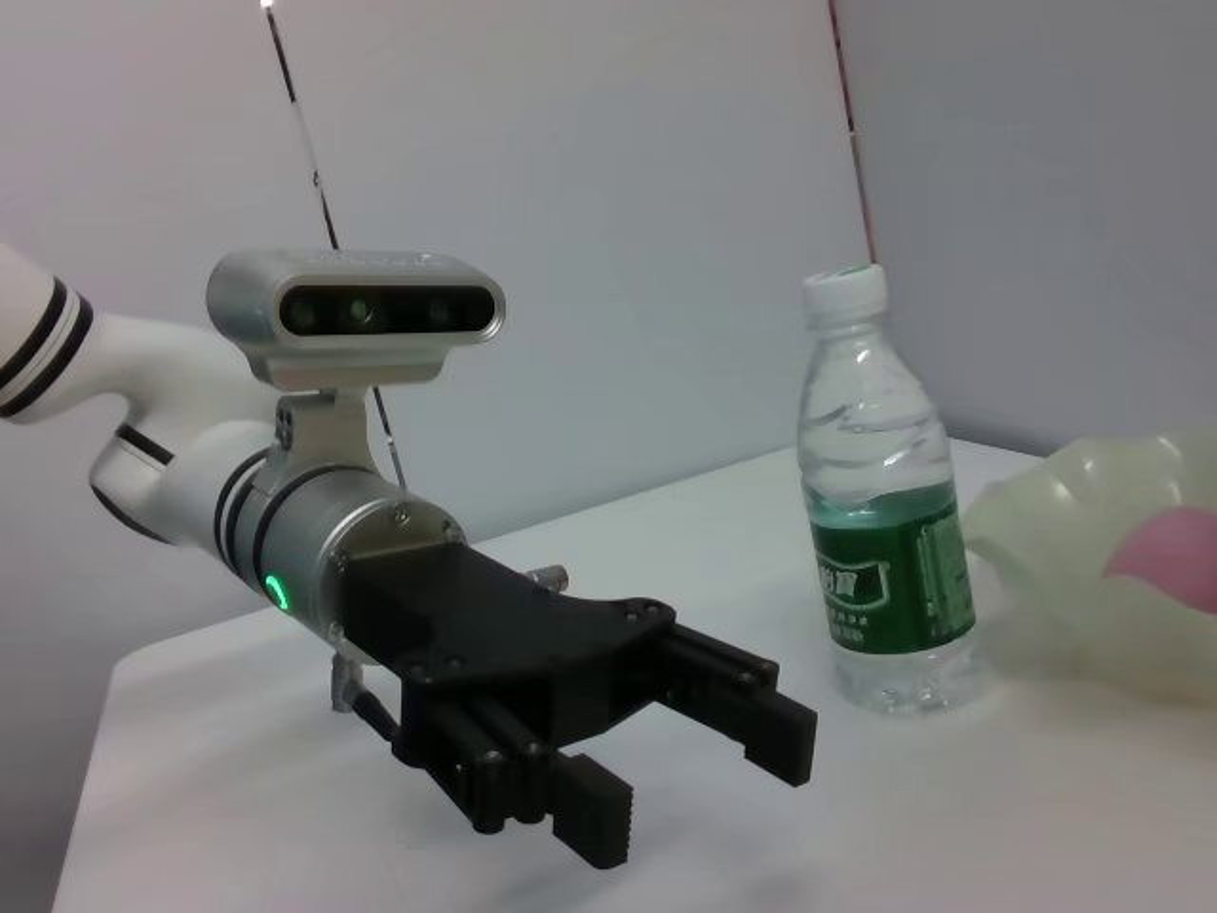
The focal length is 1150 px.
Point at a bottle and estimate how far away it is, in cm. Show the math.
Pixel: (871, 436)
Endpoints: (846, 270), (912, 712)
Apparent size = √((912 - 846)² + (712 - 270)²) = 447 px
Physical size ≈ 17.7 cm
Depth = focal length · physical size / apparent size = 1150 · 17.7 / 447 = 45.5 cm
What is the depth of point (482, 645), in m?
0.301
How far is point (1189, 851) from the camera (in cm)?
34.9
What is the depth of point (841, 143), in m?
0.895
